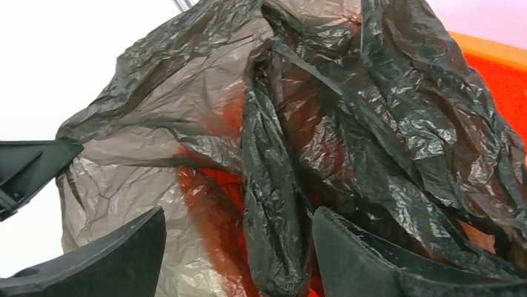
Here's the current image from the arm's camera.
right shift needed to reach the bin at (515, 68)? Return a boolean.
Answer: True
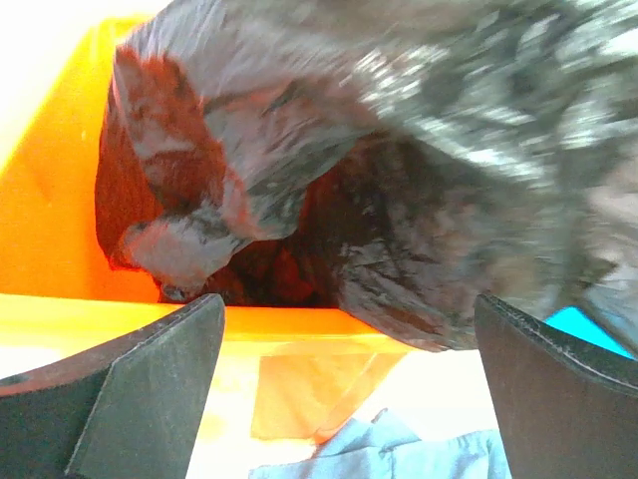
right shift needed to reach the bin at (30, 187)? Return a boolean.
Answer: False
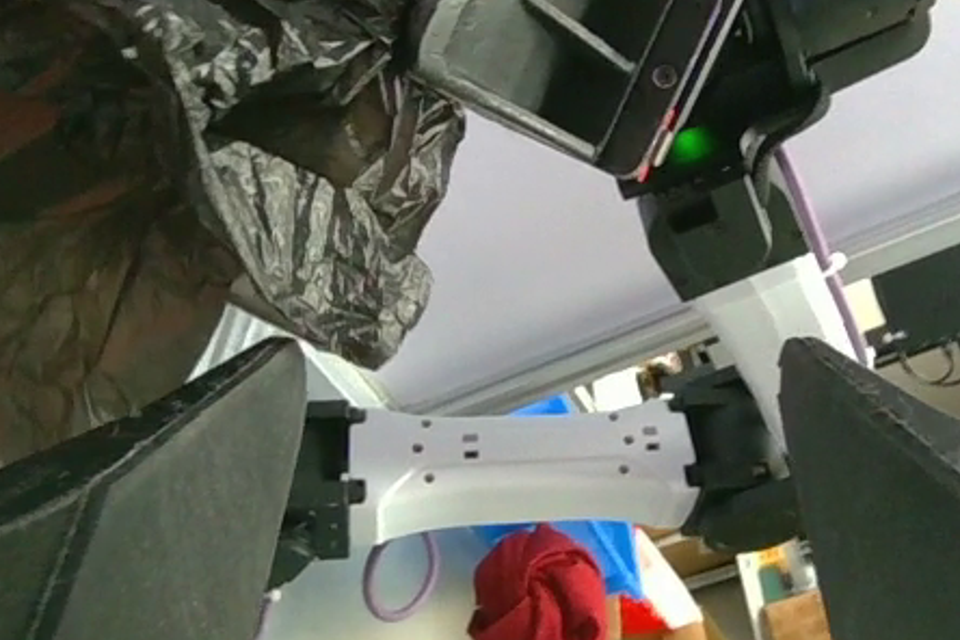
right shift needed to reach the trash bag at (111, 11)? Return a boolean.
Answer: False
